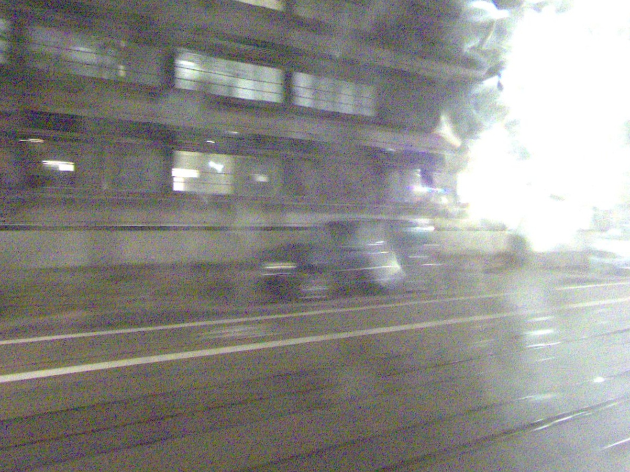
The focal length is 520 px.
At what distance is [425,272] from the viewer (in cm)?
1122

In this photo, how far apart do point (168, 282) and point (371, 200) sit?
18492mm

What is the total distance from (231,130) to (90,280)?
15.9 metres

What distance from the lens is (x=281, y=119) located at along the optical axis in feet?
80.0

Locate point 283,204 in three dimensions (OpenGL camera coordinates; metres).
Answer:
(-1.58, 1.48, -24.70)

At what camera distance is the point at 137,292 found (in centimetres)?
817

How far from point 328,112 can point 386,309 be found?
17.0 metres

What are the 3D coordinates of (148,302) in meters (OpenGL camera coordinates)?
(-2.62, -1.00, -8.03)

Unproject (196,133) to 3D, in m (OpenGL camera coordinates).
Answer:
(-5.24, 4.34, -22.21)

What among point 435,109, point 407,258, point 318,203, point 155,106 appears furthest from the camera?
point 435,109

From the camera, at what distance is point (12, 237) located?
10.8m

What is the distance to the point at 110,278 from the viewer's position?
8.35 m

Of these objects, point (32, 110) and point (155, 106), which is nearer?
point (32, 110)

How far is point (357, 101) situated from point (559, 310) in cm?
1946

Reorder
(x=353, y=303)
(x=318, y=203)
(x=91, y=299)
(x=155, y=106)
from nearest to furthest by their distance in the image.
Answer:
(x=91, y=299), (x=353, y=303), (x=155, y=106), (x=318, y=203)

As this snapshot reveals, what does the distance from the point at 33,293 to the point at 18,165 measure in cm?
1364

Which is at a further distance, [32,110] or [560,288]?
[32,110]

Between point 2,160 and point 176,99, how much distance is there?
7.06 m

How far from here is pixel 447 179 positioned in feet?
102

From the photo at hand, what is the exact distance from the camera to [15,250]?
10.9 m

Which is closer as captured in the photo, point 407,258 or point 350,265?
point 350,265

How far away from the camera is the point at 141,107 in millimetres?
20712

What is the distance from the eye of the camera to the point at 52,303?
7256 mm
